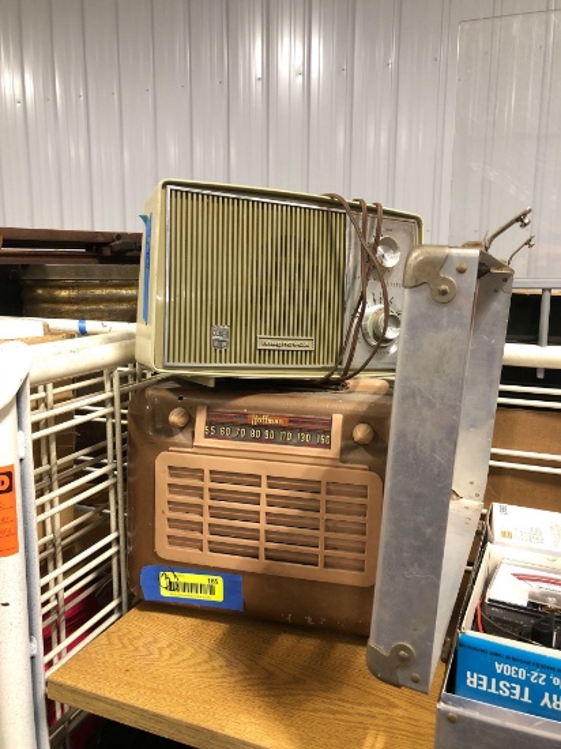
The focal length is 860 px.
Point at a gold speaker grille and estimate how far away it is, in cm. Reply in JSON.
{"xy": [267, 518], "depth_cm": 82.9}
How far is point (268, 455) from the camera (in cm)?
82.5
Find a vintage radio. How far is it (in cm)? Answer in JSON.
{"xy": [270, 283], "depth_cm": 83.8}
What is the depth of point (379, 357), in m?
0.887
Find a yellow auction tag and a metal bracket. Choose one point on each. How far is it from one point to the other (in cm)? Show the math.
Yellow auction tag: at (191, 586), depth: about 85.8 cm
Metal bracket: at (429, 273), depth: about 58.7 cm
Gap across the image: about 34.0 cm
Depth gap = 85.8 - 58.7 = 27.1 cm
Straight-line distance = sqrt(gap across the image^2 + depth gap^2) = sqrt(34.0^2 + 27.1^2) = 43.5 cm
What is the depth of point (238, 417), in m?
0.835
